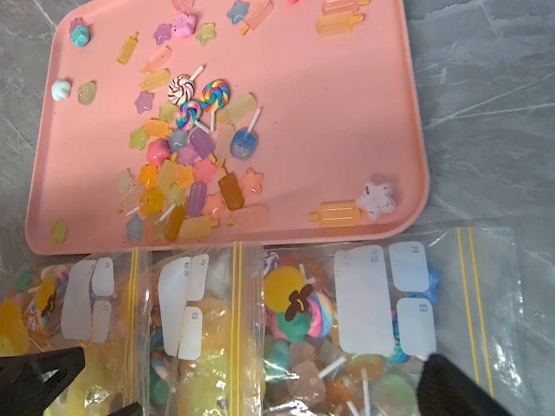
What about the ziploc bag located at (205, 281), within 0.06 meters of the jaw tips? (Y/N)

N

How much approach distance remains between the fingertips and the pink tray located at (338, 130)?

0.192 meters

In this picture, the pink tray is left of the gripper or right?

right

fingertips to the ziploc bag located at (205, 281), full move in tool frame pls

0.016 meters left, 0.081 meters down, 0.117 meters forward

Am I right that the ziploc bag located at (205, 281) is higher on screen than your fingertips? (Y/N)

Y

